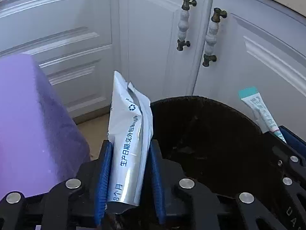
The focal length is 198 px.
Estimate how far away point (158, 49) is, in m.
0.527
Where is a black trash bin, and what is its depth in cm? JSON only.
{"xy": [210, 147], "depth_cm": 35.7}
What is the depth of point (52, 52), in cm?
64.4
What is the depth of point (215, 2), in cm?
30.2
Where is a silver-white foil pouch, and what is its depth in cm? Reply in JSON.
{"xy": [129, 134], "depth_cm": 11.9}
